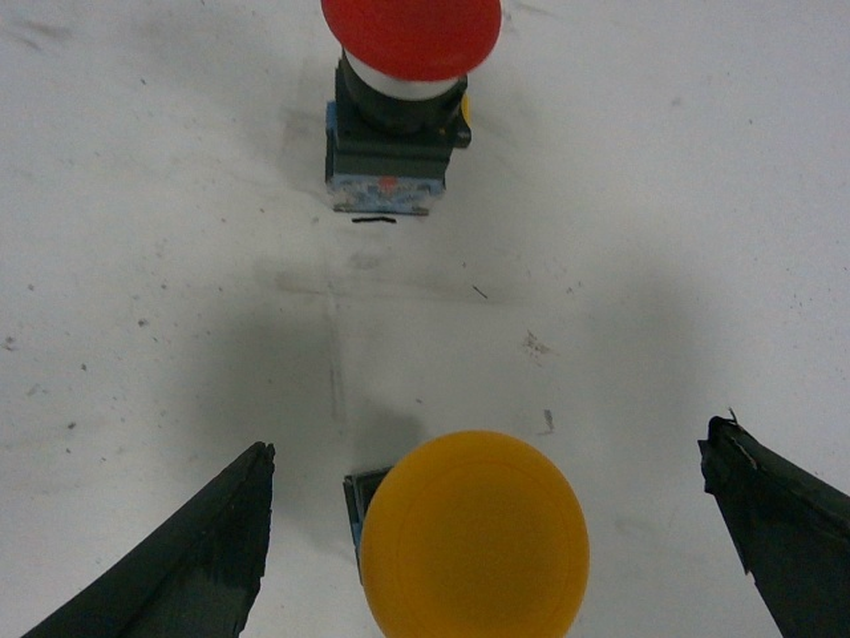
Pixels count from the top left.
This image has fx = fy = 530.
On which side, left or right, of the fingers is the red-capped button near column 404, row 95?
left
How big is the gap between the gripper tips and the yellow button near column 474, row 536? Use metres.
approx. 0.019 metres
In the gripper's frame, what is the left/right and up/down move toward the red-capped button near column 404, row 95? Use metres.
left 0.013 metres, then up 0.054 metres
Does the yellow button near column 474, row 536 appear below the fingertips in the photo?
yes
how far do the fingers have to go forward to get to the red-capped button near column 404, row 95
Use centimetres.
approx. 6.1 centimetres
